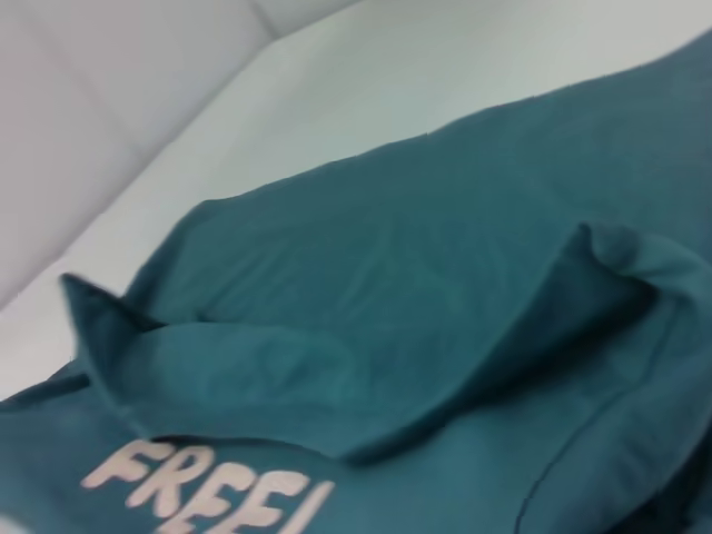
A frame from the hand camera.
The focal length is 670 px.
> Compute the depth of the spot at pixel (628, 160) in camera coordinates.
Looks like 39.6 cm.
> Has the spot at pixel (219, 39) got more than 90 cm of space between it and the camera? Yes or no?
yes
> depth of the spot at pixel (233, 142)
Its depth is about 90.3 cm.
> Tell which is farther away: the spot at pixel (200, 49) or the spot at pixel (473, 69).
Farther: the spot at pixel (200, 49)
> Which of the spot at pixel (616, 78) or the spot at pixel (205, 20) is the shorter distance from the camera?
Going with the spot at pixel (616, 78).
> Next, the distance between the spot at pixel (200, 49) and the spot at pixel (628, 160).
Roughly 93.9 cm.
